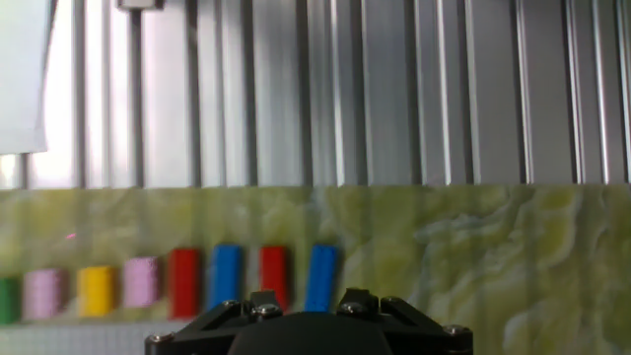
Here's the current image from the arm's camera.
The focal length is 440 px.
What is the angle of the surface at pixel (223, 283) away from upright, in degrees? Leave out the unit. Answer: 86
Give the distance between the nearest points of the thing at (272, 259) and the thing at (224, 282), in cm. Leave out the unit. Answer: 1.3
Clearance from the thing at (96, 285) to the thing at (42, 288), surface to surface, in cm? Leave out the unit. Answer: 1.5
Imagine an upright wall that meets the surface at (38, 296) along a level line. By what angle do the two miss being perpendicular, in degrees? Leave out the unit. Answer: 1
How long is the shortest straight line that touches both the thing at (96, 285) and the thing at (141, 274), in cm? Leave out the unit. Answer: 1.0
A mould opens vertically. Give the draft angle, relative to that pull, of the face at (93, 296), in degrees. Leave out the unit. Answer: 87
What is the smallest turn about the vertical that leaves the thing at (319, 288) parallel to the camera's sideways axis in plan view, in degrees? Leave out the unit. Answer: 84
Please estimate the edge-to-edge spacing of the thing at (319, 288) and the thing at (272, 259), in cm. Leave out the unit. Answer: 1.2
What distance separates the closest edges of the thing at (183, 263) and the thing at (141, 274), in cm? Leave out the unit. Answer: 0.9
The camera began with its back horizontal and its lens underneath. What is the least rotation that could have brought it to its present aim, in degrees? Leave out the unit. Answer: 4
